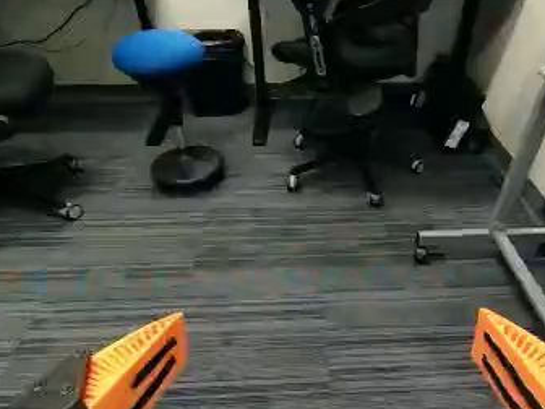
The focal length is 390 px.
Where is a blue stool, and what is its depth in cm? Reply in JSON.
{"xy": [156, 55], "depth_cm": 129.4}
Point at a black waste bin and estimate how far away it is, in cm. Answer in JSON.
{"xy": [218, 91], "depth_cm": 216.2}
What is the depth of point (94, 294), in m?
1.253
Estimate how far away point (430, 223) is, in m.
1.548
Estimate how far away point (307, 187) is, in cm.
172.6
